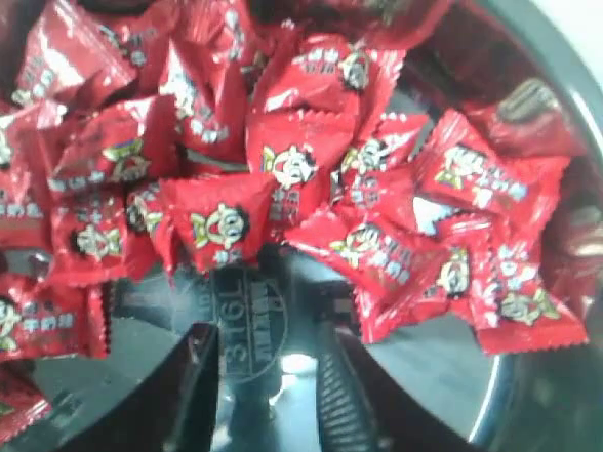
**Question:** In the direction the gripper is pointing, how far off is the candy located at [215, 227]?
**Answer:** 27 millimeters

**Question:** How far must the end effector travel sideways and vertically to aim directly at the candy located at [215, 227]?
**Answer:** left: 15 millimeters and up: 24 millimeters

